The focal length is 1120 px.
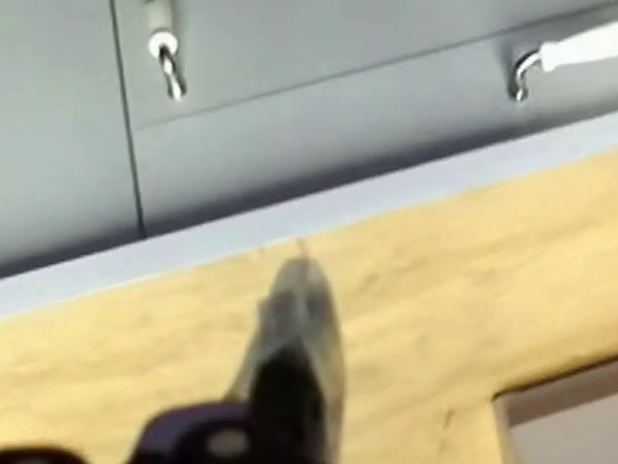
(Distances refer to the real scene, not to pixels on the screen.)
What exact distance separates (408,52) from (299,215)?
0.17m

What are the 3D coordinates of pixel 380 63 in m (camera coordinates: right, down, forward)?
(0.047, -0.108, 0.718)

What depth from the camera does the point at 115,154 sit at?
2.272 ft

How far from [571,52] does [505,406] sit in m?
0.22

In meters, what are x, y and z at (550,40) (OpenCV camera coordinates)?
(0.155, -0.123, 0.708)

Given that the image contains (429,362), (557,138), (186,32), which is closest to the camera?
(557,138)

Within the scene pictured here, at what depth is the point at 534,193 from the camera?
0.61 metres

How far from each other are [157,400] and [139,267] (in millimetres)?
97

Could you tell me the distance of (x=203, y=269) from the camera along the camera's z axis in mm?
600

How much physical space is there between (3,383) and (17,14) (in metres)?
0.32

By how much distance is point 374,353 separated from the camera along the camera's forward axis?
0.67 m

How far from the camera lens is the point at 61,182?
0.68 m

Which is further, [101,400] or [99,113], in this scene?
[99,113]

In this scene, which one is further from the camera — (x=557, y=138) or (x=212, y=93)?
(x=212, y=93)

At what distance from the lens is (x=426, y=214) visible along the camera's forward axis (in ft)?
2.00

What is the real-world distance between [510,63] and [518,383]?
20.6 cm

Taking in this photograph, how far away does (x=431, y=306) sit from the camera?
656mm

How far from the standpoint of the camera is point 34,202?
0.67m

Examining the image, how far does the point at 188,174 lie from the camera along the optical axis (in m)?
0.67

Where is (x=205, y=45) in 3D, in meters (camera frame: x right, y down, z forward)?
(-0.069, -0.126, 0.767)

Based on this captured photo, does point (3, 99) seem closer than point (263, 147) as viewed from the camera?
No

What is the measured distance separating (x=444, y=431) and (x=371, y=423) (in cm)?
5.5

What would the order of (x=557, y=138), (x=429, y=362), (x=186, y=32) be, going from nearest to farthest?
(x=557, y=138) < (x=429, y=362) < (x=186, y=32)
